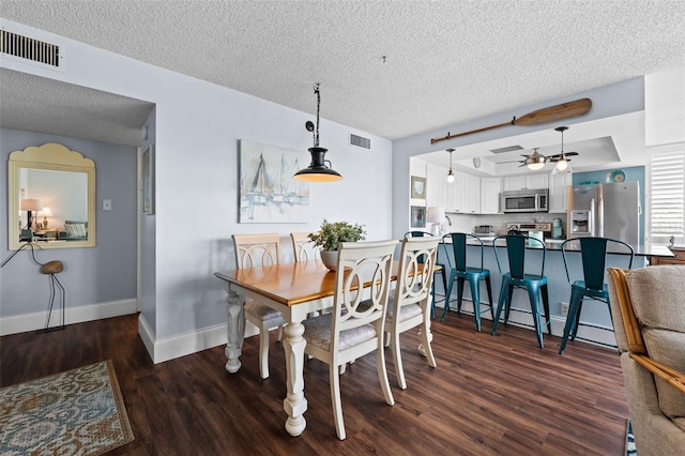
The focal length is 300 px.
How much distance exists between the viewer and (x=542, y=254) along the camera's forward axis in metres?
3.28

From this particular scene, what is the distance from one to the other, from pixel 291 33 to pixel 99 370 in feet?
9.59

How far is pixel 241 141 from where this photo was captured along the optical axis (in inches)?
118

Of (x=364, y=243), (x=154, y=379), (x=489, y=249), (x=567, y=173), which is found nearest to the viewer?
(x=364, y=243)

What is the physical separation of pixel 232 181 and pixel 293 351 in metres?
1.94

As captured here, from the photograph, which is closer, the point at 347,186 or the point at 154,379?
the point at 154,379

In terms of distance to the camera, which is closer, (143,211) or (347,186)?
(143,211)

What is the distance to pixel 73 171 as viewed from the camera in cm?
340

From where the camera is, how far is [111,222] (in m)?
3.66

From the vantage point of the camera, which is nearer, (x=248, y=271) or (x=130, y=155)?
(x=248, y=271)

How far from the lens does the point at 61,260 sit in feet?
11.0

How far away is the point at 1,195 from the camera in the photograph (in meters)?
3.02

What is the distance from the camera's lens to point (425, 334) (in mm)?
2354

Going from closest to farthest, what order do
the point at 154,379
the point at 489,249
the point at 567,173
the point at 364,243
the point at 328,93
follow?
the point at 364,243 < the point at 154,379 < the point at 328,93 < the point at 489,249 < the point at 567,173

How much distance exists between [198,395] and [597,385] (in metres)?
2.78

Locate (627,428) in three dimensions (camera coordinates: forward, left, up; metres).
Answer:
(1.65, -1.58, -1.11)

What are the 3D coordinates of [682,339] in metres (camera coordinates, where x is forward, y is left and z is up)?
(1.10, -1.25, -0.41)

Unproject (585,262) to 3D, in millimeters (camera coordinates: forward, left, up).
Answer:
(2527, -2063, -295)

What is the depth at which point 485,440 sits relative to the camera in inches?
62.6

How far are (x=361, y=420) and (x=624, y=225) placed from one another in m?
4.80

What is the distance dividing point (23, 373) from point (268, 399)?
78.2 inches

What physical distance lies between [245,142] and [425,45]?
1855mm

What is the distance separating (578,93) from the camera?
2.99m
